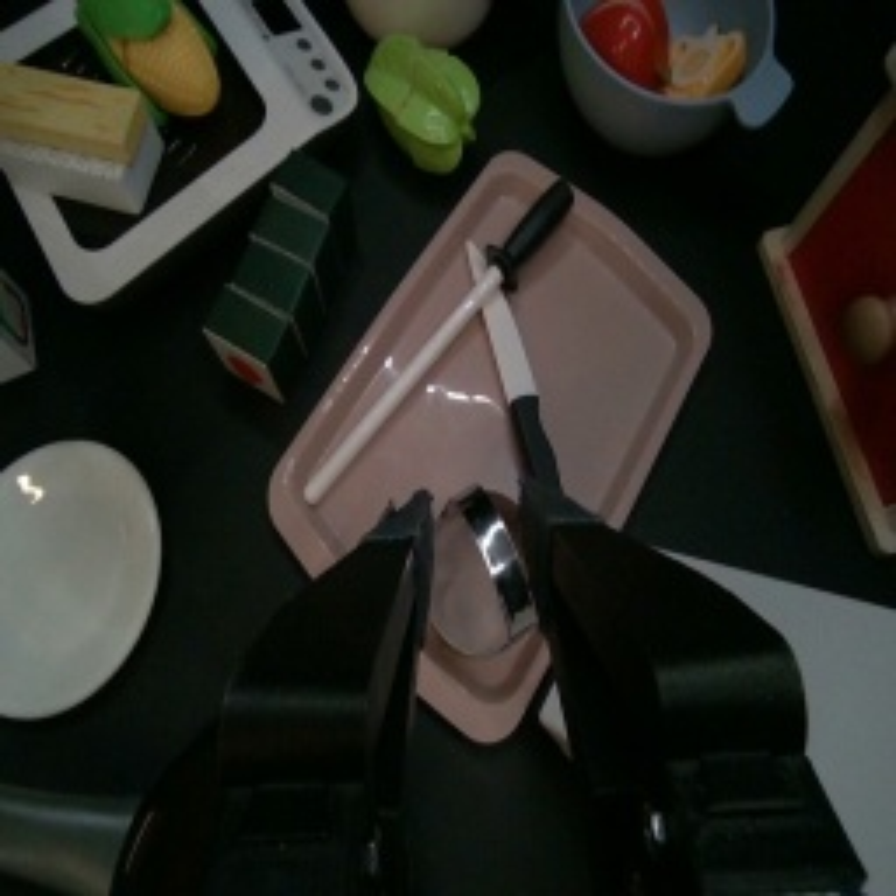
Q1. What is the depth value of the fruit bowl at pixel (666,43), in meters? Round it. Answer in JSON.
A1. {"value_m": 0.32}

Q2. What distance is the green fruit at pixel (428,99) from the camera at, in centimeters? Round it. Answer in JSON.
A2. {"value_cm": 31}

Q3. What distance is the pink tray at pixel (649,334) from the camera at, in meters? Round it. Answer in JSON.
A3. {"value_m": 0.31}

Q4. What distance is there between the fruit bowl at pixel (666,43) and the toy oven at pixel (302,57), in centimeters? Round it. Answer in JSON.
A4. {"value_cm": 21}

